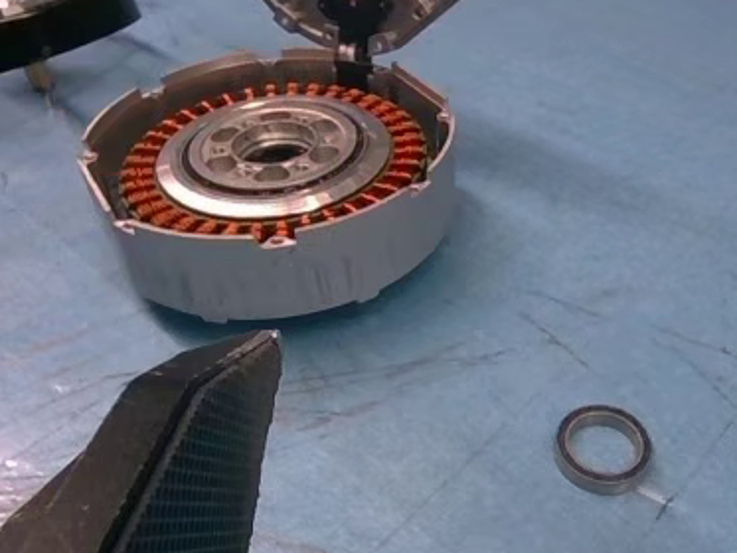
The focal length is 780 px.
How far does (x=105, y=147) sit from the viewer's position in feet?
0.698

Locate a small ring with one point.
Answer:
(603, 445)

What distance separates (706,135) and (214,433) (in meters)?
0.224

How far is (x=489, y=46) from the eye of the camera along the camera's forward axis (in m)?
0.309

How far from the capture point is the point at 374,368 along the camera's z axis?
18.6 centimetres

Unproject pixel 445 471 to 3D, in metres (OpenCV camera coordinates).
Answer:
(0.016, 0.041, 0.163)

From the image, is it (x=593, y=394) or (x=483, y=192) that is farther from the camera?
(x=483, y=192)

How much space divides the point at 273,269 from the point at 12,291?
0.261 feet

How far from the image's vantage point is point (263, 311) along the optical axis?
188 mm

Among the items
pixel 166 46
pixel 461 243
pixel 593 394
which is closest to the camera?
pixel 593 394

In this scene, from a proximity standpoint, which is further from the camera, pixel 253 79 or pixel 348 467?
pixel 253 79

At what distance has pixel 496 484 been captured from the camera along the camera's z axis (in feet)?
0.522

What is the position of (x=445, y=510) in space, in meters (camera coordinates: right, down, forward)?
(0.016, 0.047, 0.156)

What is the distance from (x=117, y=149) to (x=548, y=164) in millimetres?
127

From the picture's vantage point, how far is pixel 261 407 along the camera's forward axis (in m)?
0.098

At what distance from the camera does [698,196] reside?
0.228 meters

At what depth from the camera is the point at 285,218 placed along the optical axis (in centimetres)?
18.7
